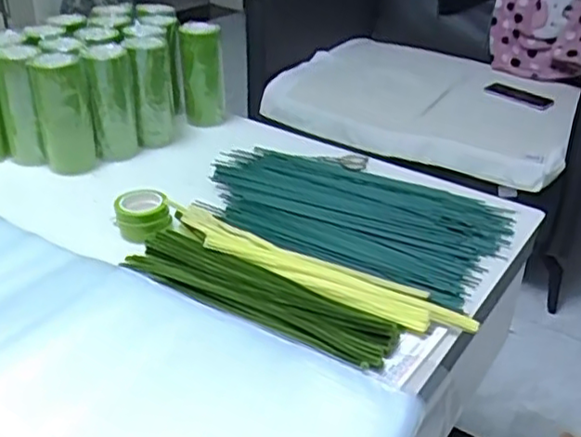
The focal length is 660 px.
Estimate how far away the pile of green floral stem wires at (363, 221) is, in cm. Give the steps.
Edges: (214, 162), (496, 255)
True span ≈ 38.4 cm
Apparent span = √((496 − 214)² + (255 − 162)²) = 297 px
Depth = focal length × true span ÷ apparent span = 660 × 38.4 ÷ 297 = 85.3 cm
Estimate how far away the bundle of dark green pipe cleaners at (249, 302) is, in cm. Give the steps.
Edges: (146, 243), (394, 350)
True span ≈ 27.7 cm
Apparent span = √((394 − 146)² + (350 − 243)²) = 270 px
Depth = focal length × true span ÷ apparent span = 660 × 27.7 ÷ 270 = 67.7 cm
